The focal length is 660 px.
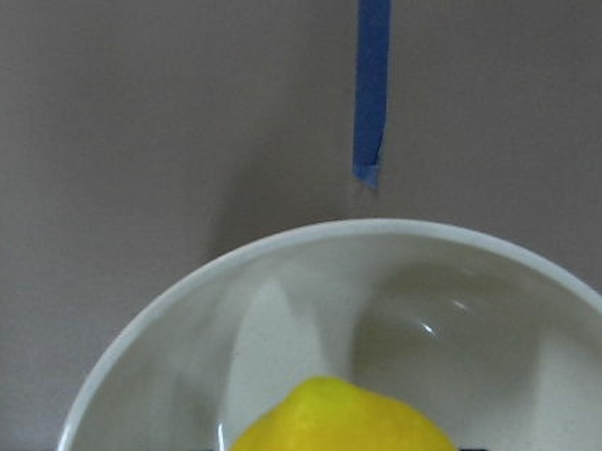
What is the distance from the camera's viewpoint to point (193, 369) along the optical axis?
0.670 feet

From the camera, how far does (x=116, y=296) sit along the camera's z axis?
0.700ft

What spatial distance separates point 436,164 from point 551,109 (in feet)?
0.129

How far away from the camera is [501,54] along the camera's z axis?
0.206 metres

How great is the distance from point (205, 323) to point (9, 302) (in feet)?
0.222

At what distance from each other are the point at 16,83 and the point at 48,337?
8.2cm

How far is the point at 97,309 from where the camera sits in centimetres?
21.4

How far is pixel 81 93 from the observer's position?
8.08 inches

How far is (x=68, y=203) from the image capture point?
209 mm

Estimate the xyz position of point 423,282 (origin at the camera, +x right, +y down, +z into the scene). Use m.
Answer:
(0.040, 0.019, 0.214)

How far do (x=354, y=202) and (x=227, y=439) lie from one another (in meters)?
0.088

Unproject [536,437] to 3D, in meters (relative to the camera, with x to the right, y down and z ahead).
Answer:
(0.076, 0.069, 0.212)

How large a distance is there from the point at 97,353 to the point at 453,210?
0.126 meters

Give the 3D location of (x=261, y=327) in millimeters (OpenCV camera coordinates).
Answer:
(-13, 33, 209)

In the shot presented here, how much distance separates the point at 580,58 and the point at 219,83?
0.112 m

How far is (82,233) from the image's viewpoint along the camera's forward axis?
21.1cm

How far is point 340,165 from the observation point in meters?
0.209

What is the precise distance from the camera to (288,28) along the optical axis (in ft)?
0.669
